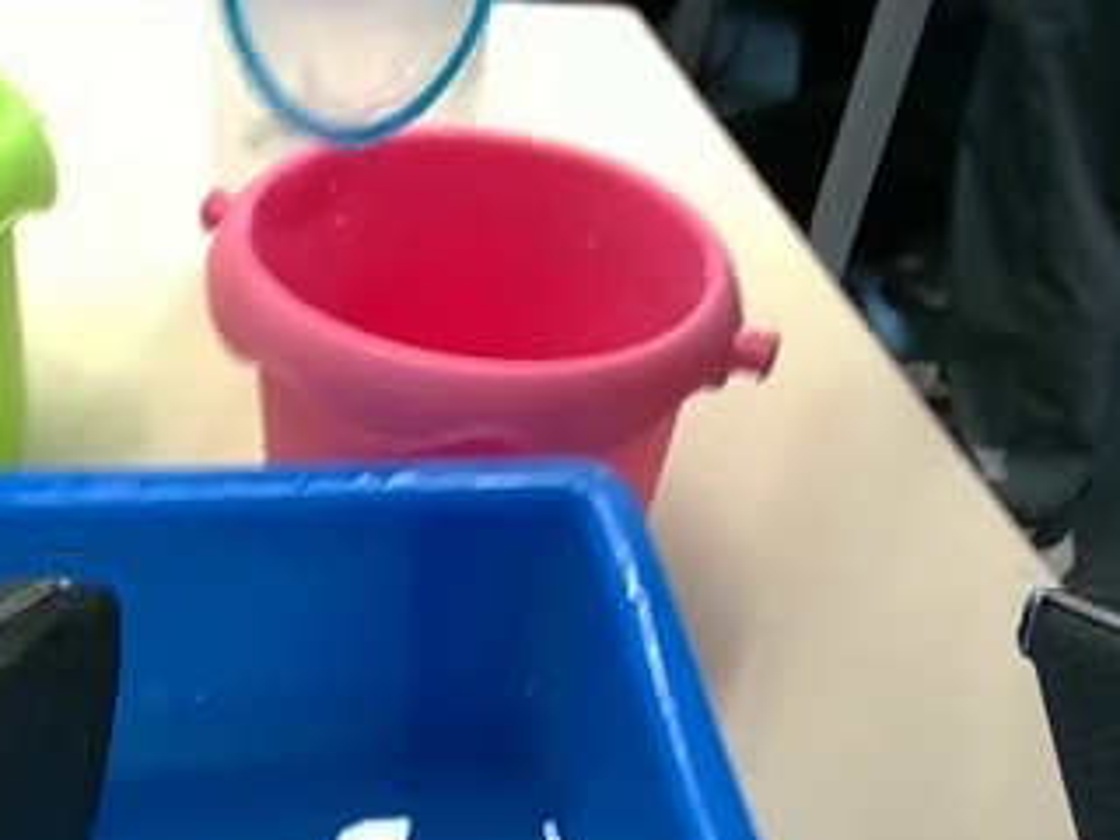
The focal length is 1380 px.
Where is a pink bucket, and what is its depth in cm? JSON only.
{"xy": [537, 313], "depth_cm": 33.5}
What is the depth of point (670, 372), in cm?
25.9
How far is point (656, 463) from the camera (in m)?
0.28
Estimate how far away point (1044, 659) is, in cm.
9.8
